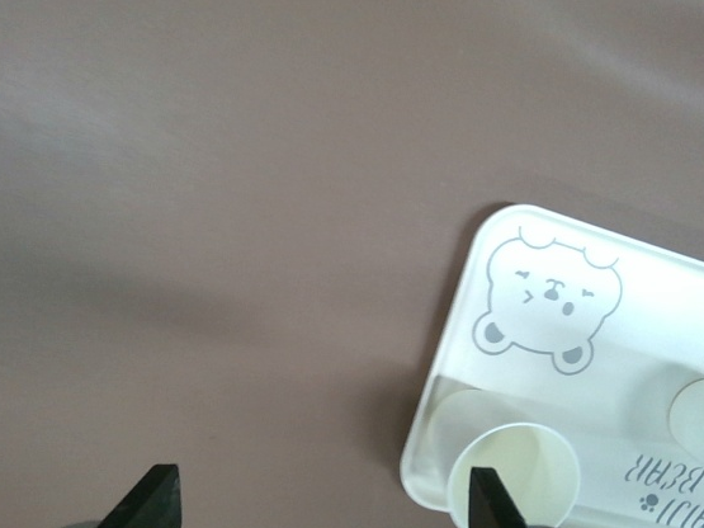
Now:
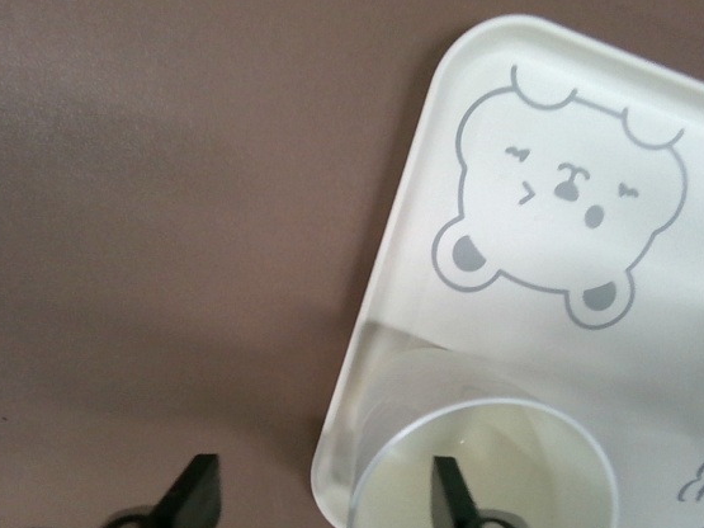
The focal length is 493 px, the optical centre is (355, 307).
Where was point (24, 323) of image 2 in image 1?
[230, 380]
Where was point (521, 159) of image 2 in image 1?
[524, 277]
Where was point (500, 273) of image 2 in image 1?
[513, 343]
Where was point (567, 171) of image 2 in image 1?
[551, 283]
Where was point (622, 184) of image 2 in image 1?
[584, 289]
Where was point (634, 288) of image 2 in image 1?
[593, 350]
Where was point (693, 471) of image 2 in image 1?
[633, 461]
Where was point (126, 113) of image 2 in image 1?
[297, 258]
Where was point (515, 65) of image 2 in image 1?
[520, 226]
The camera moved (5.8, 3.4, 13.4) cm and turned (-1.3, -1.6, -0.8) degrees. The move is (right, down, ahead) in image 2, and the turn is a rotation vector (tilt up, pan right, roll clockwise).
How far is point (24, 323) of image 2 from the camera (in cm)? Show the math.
Match in image 1: (230, 380)
Lens distortion: small
Without the rotation = (230, 380) rotated by (1.3, 1.6, 0.8) degrees = (244, 367)
Parallax in x = 244 - 24 = 220 px
Pixels from centre = 244 - 355 = -111 px
Depth = (focal length * move right - pixels from centre * move ahead) / parallax = (493 * 5.8 - (-111) * 13.4) / 220 = (2859.4 - (-1487.4)) / 220 = 4346.8 / 220 = 19.8 cm
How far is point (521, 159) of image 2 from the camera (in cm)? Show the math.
Match in image 1: (524, 277)
Lens distortion: small
Without the rotation = (524, 277) rotated by (1.3, 1.6, 0.8) degrees = (540, 268)
Parallax in y = 268 - 159 = 109 px
Pixels from centre = 268 - 307 = -39 px
Depth = (focal length * move down - pixels from centre * move ahead) / parallax = (493 * 3.4 - (-39) * 13.4) / 109 = (1676.2 - (-522.6)) / 109 = 2198.8 / 109 = 20.2 cm
